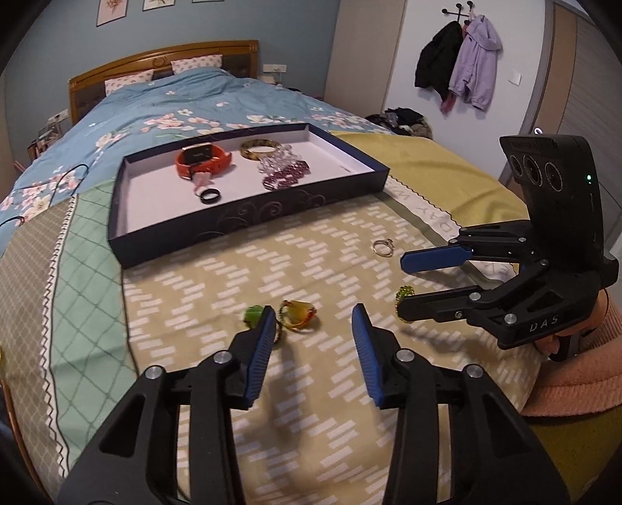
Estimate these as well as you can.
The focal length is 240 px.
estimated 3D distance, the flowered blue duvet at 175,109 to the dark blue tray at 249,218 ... 882 millimeters
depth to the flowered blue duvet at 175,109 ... 707 millimeters
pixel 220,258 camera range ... 177 millimeters
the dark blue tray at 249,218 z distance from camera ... 199 millimeters
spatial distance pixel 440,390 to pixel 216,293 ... 144 millimeters
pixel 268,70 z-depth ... 1872 millimeters
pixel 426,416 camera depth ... 49 millimeters
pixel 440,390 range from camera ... 62 millimeters
